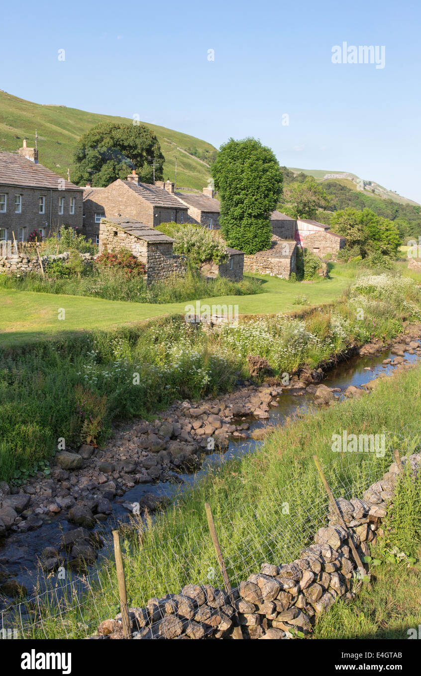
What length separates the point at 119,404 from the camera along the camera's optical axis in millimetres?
13255

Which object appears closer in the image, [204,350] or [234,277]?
[204,350]

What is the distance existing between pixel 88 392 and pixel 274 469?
5213 millimetres

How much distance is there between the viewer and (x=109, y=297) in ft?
70.6

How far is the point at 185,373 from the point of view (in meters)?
15.6

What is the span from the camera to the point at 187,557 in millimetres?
6600

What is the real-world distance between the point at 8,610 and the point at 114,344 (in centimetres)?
926

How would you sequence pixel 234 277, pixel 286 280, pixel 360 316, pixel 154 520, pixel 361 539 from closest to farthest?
pixel 361 539 < pixel 154 520 < pixel 360 316 < pixel 234 277 < pixel 286 280

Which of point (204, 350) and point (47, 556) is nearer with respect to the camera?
point (47, 556)

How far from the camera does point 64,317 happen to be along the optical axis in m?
17.0

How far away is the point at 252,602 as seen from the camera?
5.59 metres

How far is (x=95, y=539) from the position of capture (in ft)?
27.2

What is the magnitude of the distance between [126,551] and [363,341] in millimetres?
18647

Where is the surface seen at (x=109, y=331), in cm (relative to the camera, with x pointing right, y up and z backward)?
(-303, 21, -1563)

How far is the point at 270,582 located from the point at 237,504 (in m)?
2.57

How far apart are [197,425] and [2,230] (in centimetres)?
2733

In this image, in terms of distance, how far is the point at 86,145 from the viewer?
66017mm

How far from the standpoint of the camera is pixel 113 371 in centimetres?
1372

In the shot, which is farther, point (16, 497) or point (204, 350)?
point (204, 350)

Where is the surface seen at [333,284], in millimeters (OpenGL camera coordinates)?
(9415, 4089, -39824)

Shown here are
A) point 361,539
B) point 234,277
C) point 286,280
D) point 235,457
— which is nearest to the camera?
point 361,539

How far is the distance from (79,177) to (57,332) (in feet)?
180
